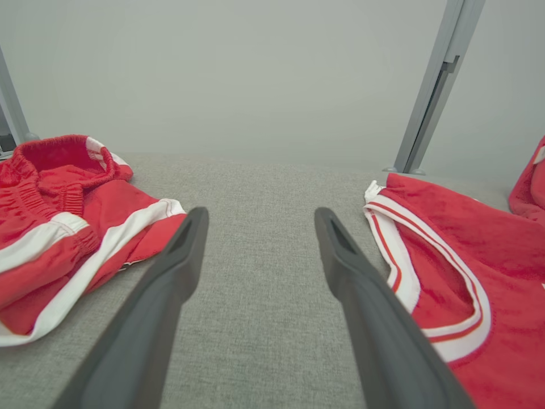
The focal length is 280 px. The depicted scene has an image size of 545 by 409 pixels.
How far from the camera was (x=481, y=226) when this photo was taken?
22.9cm

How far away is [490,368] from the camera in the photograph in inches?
6.32

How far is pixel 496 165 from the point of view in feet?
2.17

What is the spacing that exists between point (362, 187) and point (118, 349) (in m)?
0.32

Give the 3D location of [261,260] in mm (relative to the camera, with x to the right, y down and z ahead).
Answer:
(-9, 46, 226)

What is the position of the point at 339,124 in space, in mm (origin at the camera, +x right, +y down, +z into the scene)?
(156, -185, 641)

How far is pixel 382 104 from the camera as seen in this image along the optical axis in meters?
0.61

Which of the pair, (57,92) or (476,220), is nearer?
(476,220)

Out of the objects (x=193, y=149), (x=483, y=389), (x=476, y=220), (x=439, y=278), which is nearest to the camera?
(x=483, y=389)

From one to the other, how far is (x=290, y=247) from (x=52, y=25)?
2.405 feet

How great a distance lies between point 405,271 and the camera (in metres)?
0.21

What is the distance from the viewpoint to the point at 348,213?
29.0 centimetres

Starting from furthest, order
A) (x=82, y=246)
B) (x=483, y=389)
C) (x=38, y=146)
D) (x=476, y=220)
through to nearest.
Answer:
(x=38, y=146), (x=476, y=220), (x=82, y=246), (x=483, y=389)

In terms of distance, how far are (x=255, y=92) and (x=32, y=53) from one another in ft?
1.74

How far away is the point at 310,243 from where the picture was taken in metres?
0.25

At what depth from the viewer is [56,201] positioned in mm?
220

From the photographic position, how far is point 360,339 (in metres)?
0.07

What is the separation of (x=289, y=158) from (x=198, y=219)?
61.8 cm

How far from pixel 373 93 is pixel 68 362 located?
25.44 inches

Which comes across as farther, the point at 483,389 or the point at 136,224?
the point at 136,224

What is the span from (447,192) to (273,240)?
165mm

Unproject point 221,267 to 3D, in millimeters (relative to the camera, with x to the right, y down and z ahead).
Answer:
(-40, 49, 218)

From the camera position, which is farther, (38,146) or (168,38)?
(168,38)
